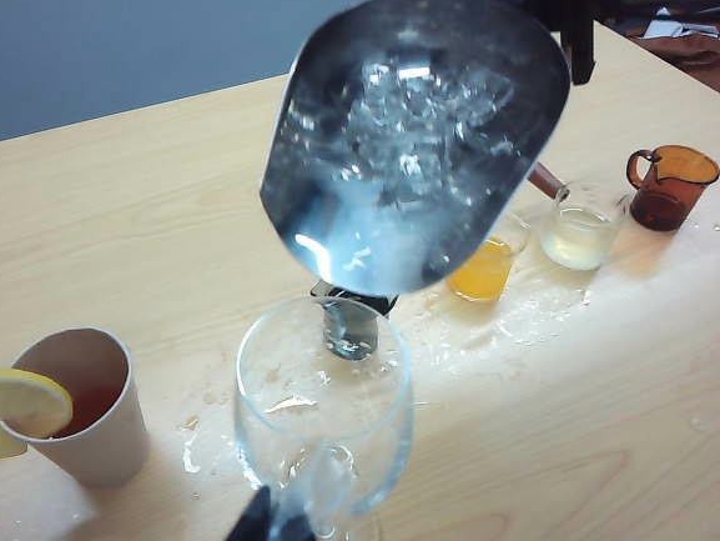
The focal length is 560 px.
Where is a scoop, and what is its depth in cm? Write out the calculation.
Location: (361, 136)
Opposite edges: (292, 67), (509, 198)
Apparent size = sqrt((509 - 292)**2 + (198 - 67)**2) = 253 px
Real size ~ 11.4 cm
Depth = focal length * real size / apparent size = 560 * 11.4 / 253 = 25.2 cm
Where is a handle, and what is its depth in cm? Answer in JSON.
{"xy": [547, 181], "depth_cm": 52.8}
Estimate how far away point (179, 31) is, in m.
1.528
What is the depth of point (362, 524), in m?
0.365
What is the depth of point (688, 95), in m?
0.707
